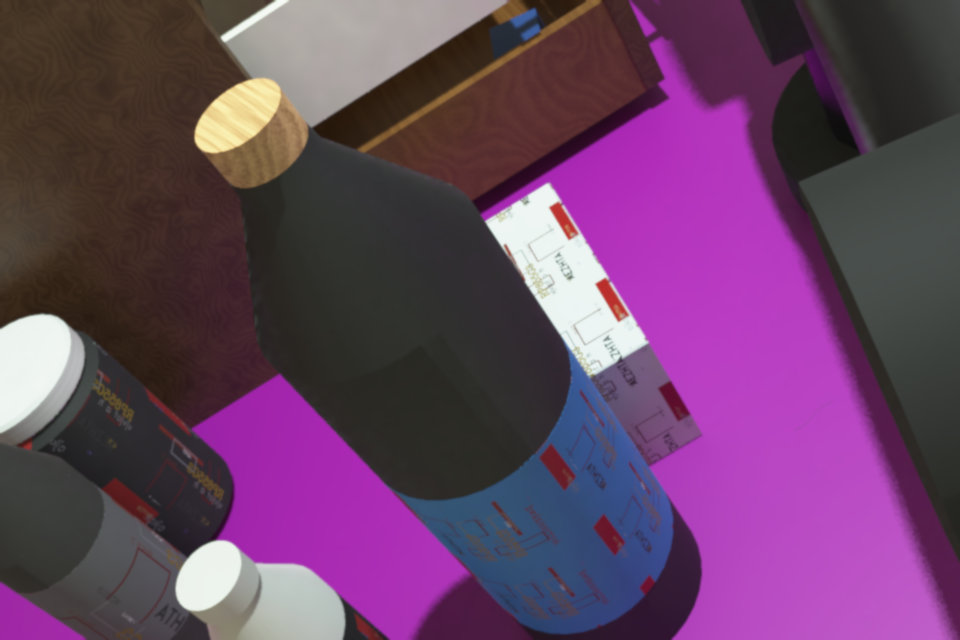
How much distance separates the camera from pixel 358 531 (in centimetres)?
69.1

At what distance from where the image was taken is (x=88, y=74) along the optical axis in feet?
2.076

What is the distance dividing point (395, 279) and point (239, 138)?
2.56 inches

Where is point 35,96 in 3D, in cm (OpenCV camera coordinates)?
(-21.4, -10.8, 63.1)

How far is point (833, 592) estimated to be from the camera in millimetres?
555

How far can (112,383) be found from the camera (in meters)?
0.667

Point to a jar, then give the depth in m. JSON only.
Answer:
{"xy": [109, 430], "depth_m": 0.662}

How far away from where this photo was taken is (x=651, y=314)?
692mm

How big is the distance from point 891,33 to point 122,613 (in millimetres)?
454

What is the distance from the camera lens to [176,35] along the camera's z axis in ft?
2.082

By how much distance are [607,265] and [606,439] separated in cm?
23.6

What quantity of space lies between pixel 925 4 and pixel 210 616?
0.342 metres

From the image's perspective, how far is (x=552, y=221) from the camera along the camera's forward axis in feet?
2.137

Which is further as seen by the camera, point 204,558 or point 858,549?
point 858,549

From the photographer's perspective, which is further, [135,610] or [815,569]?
[135,610]

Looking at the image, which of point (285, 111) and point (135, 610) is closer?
point (285, 111)

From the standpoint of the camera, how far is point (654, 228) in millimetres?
729

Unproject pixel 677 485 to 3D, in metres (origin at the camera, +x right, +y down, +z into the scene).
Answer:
(0.094, 0.078, 0.621)
